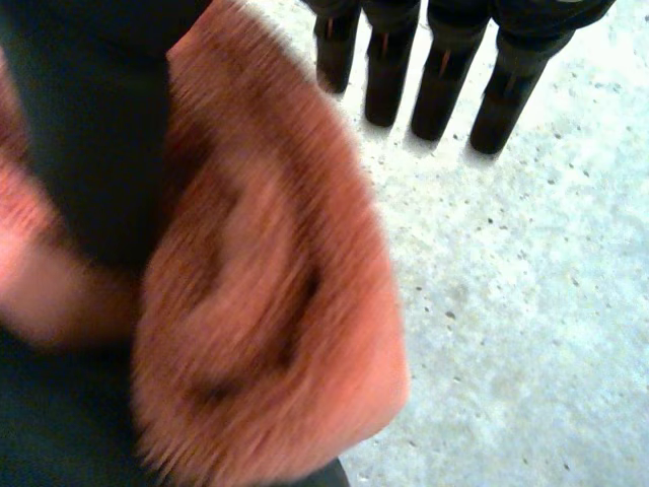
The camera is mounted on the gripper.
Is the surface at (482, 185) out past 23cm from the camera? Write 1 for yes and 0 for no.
1
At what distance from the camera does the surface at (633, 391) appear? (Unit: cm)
around 50.3cm
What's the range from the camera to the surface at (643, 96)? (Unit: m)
around 0.594m
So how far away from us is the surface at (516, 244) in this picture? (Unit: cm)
around 54.7cm
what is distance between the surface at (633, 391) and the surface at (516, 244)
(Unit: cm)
around 23.0cm
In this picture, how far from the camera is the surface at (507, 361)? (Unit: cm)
around 51.3cm
